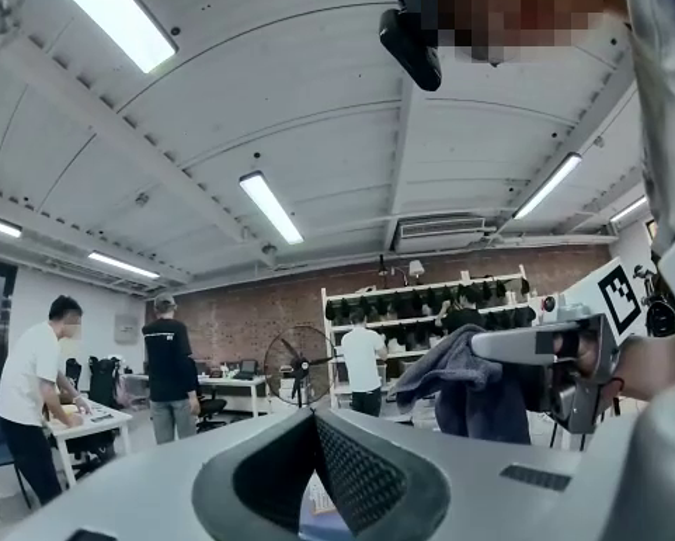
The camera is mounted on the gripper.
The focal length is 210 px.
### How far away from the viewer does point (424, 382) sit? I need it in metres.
0.18 m.

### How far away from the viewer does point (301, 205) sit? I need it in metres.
2.63 m.

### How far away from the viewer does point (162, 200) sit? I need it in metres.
1.91 m.

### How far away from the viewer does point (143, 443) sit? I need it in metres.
1.45 m.

